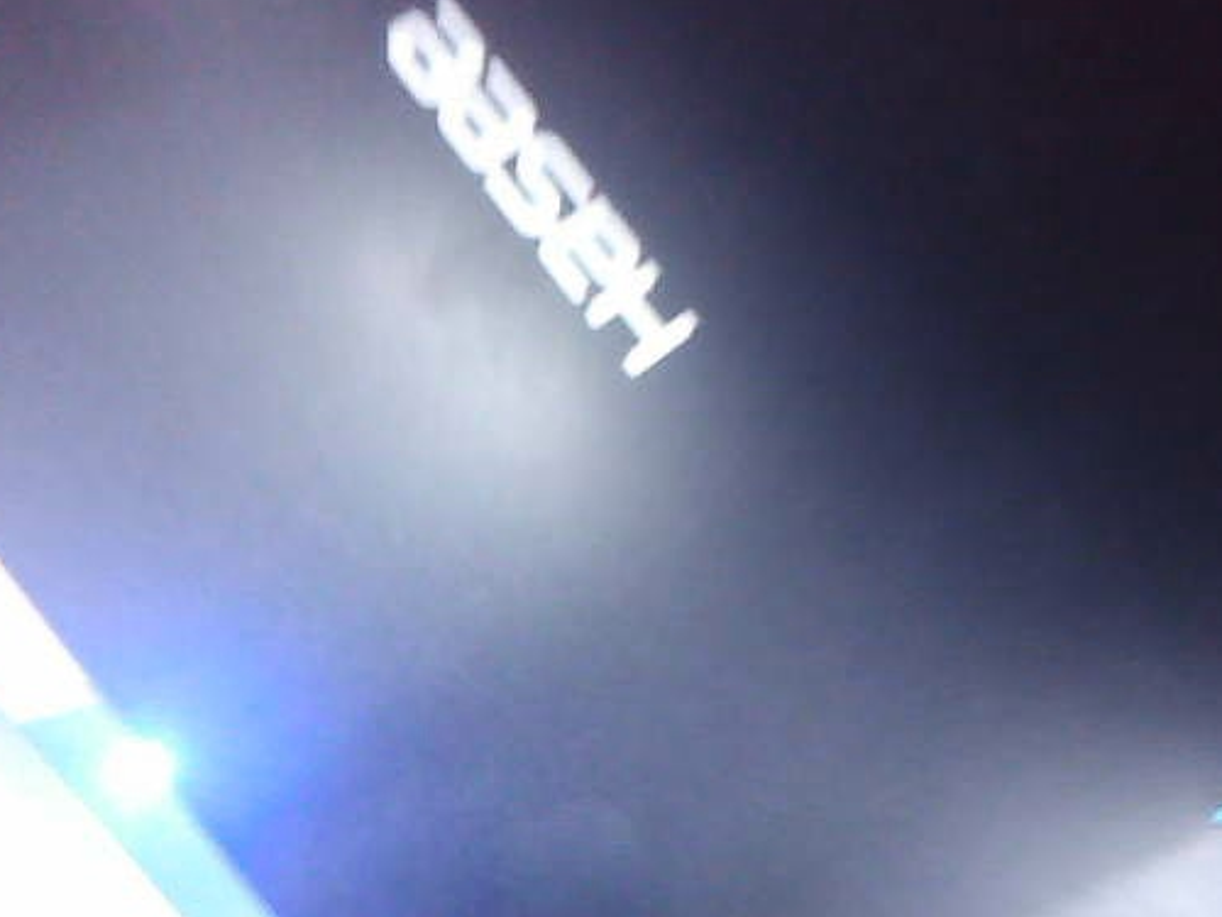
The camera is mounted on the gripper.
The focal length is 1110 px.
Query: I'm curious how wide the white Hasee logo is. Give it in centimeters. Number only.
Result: 1.8
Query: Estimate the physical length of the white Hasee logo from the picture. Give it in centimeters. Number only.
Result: 7.9
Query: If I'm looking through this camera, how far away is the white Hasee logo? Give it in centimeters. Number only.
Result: 20.3
